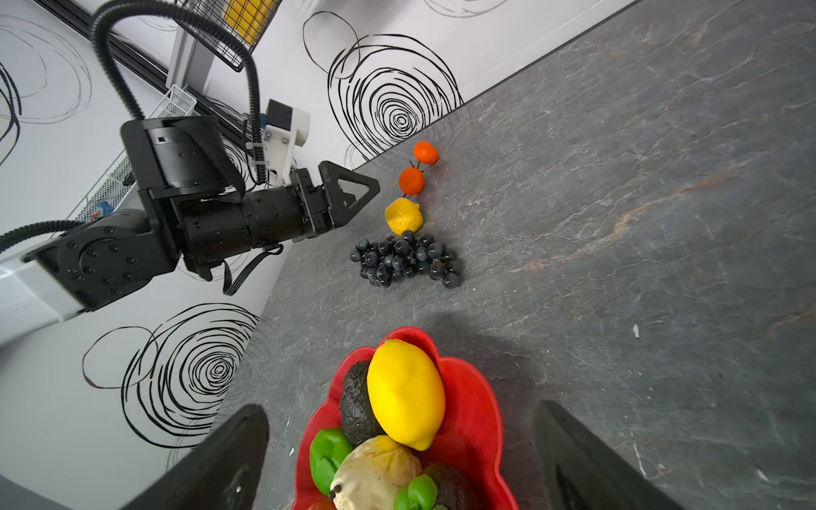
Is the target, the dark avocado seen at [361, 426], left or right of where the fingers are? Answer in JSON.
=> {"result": "left"}
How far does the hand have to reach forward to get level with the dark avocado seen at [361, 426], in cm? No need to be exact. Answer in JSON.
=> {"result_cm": 11}
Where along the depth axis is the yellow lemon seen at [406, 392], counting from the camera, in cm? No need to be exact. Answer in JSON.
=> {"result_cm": 24}
